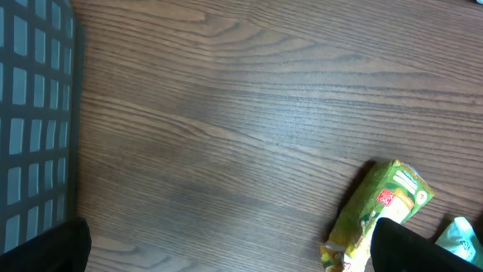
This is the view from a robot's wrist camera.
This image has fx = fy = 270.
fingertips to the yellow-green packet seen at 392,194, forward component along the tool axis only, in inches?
5.5 inches
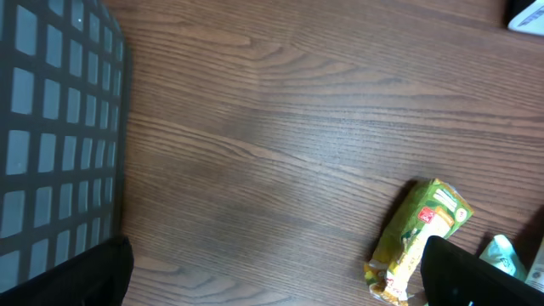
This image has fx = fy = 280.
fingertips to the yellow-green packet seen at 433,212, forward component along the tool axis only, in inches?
6.0 inches
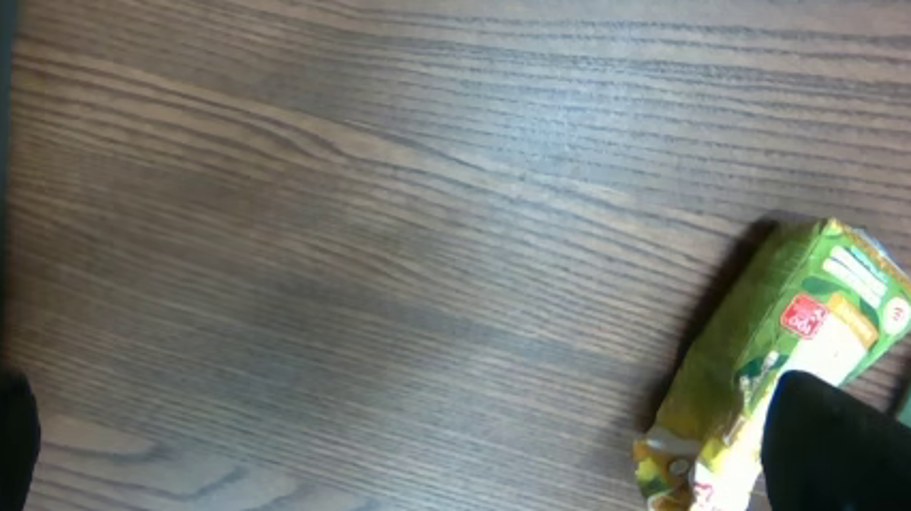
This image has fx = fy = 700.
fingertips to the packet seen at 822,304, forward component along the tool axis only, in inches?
5.7 inches
